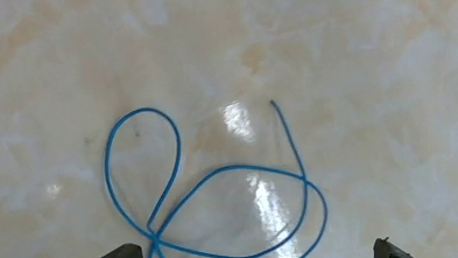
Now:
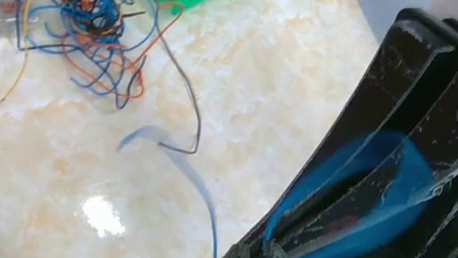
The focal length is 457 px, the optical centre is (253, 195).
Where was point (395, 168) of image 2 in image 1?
out of view
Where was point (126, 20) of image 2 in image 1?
out of view
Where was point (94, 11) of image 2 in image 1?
out of view
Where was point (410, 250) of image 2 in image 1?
moved
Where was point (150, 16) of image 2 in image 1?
out of view
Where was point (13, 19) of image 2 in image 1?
out of view
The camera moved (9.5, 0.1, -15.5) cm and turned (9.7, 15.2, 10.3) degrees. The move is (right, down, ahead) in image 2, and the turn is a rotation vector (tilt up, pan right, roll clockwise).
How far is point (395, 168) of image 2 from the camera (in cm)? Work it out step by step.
Match in image 1: out of view, so can't triangulate
Depth by eye ≈ 14.7 cm
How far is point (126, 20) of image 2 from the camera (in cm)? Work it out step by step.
Match in image 1: out of view, so can't triangulate
Depth by eye ≈ 46.2 cm
